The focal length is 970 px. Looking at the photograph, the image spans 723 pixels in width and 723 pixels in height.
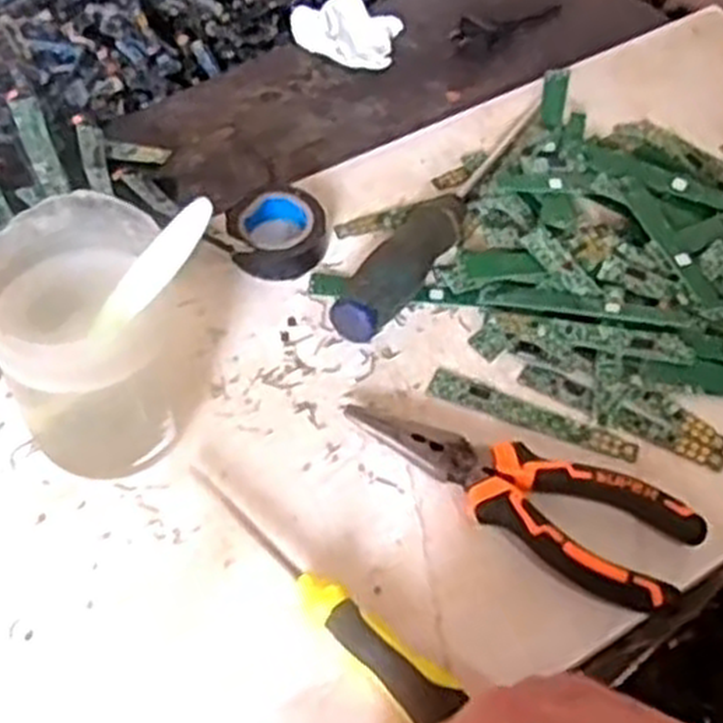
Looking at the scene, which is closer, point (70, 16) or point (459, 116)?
point (459, 116)

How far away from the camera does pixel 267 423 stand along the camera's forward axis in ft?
1.465

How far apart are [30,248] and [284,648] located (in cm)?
18.9

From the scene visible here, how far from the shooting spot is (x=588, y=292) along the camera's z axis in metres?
0.485

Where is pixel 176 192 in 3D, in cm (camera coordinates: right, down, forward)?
(-10.2, -9.4, 53.4)

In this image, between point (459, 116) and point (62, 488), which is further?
point (459, 116)

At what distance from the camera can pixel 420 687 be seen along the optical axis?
36.4 cm

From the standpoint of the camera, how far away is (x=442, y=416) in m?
0.450

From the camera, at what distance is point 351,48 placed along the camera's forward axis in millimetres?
617

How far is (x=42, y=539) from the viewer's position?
1.339 ft

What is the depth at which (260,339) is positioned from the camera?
47.7 cm

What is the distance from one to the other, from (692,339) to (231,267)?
0.231 m

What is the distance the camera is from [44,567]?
40.0 centimetres

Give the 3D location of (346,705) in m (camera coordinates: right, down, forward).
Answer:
(-0.006, 0.131, 0.372)

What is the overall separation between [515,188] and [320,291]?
0.125 metres

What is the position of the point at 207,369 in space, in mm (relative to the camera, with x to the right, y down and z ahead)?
(-74, 4, 464)

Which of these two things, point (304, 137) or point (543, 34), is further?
point (543, 34)

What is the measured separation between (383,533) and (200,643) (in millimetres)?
88

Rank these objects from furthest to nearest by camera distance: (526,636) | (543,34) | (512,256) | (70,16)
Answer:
(70,16) → (543,34) → (512,256) → (526,636)

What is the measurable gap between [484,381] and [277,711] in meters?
0.180

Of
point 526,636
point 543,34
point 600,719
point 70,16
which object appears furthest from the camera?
point 70,16

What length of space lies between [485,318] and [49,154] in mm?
241

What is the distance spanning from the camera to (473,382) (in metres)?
0.463
